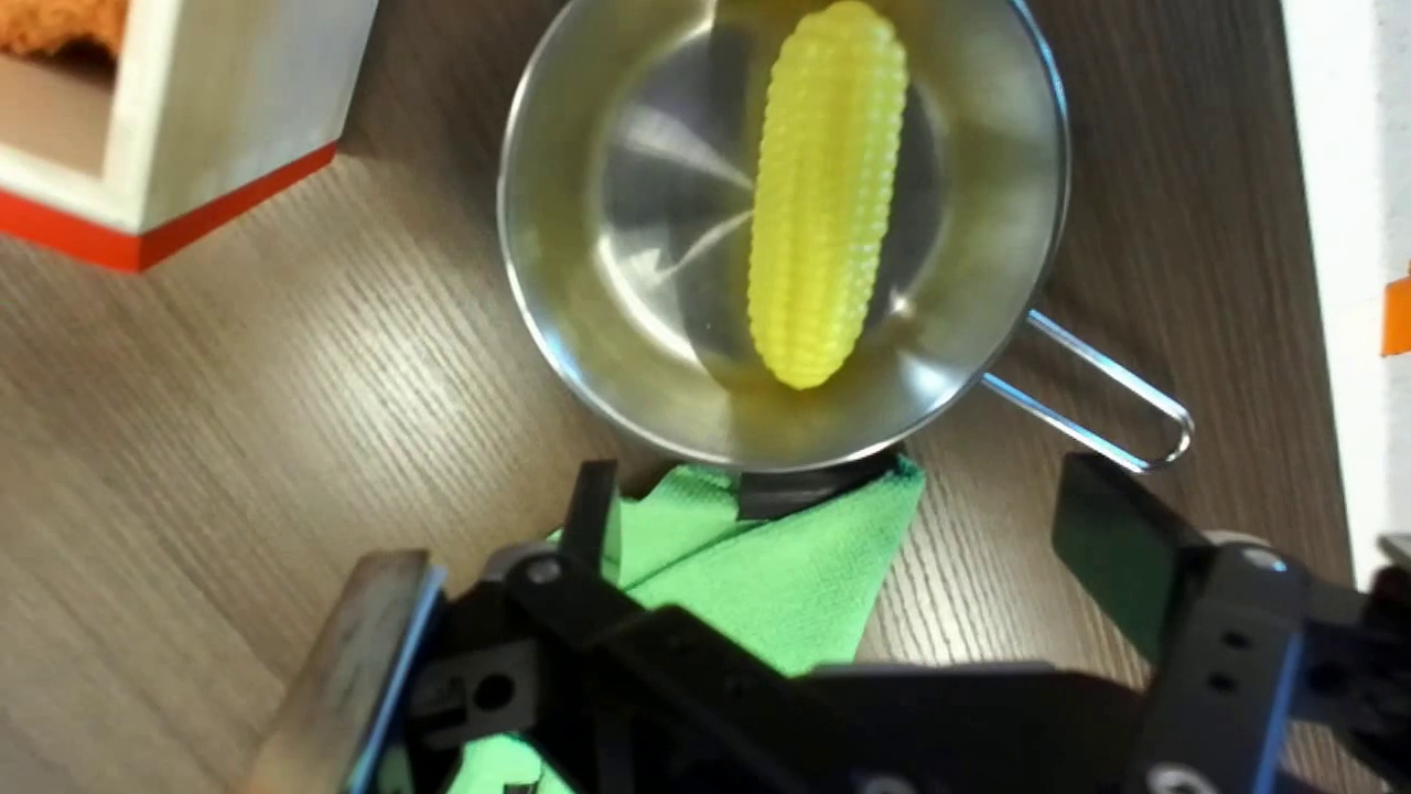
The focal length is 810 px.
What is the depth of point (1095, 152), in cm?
22.2
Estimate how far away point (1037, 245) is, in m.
0.20
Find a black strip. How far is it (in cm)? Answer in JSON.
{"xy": [805, 493], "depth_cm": 23.9}
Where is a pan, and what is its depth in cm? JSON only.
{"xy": [568, 254], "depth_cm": 20.3}
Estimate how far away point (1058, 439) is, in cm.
25.8
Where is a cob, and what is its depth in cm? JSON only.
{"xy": [828, 197], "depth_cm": 18.6}
